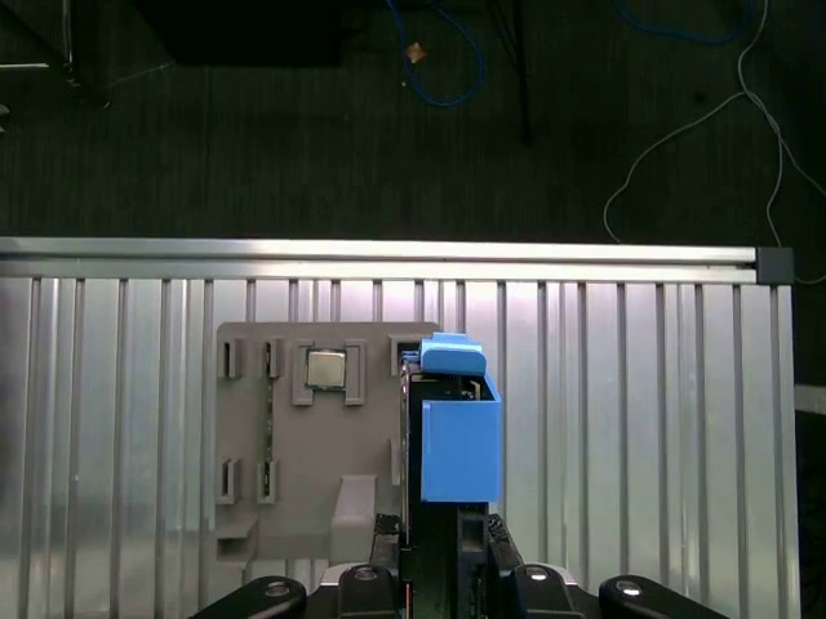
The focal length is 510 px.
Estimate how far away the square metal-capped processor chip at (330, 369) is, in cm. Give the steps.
Real size ≈ 3.5 cm
Edge pixels: (306, 369), (345, 369)
Size in the image = 345 - 306 = 39 px
Distance = focal length × real size / size in the image = 510 × 3.5 / 39 = 45.8 cm
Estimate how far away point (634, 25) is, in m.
1.384
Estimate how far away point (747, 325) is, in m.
0.505
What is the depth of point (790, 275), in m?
0.507
